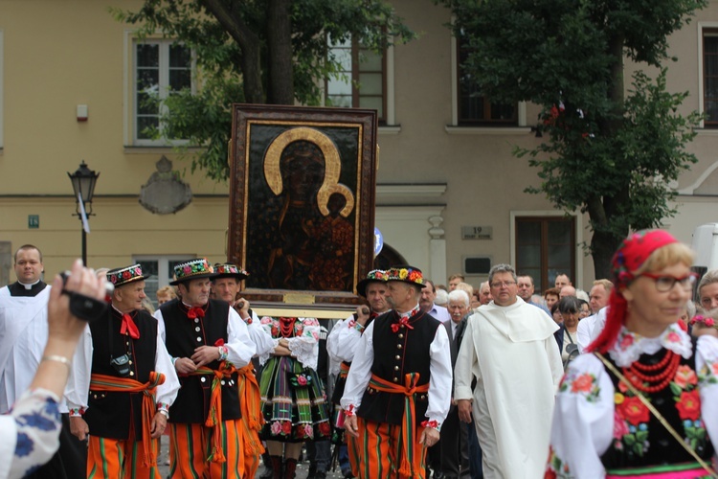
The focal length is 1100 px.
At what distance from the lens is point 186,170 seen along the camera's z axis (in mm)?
19922

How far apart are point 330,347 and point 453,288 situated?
13.3 feet

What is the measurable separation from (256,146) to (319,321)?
6.79 feet

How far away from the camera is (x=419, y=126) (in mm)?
20375

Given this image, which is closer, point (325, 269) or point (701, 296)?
point (701, 296)

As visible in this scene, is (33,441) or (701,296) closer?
(33,441)

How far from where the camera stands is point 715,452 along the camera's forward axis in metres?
4.23

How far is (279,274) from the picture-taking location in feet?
38.2

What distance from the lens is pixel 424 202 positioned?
66.6 feet

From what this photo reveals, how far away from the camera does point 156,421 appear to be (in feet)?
25.9

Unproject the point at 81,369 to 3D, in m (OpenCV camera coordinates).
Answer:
(-1.97, 0.92, 7.77)

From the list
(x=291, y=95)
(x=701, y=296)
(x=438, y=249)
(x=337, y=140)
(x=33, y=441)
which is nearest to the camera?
(x=33, y=441)

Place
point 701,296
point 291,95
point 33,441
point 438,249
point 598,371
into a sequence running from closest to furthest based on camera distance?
1. point 33,441
2. point 598,371
3. point 701,296
4. point 291,95
5. point 438,249

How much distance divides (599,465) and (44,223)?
17169mm

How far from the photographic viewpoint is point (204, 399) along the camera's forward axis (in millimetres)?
8461

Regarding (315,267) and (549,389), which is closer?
(549,389)

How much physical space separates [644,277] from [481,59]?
550 inches

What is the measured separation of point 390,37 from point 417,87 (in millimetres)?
1273

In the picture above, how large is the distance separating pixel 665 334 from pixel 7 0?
18.0m

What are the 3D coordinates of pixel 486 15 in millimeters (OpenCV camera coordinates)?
(2090, -3655, 17906)

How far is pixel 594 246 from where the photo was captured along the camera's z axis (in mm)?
17844

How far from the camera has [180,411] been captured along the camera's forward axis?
8445mm

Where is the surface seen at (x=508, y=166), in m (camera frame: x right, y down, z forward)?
(2.80, -1.37, 20.48)
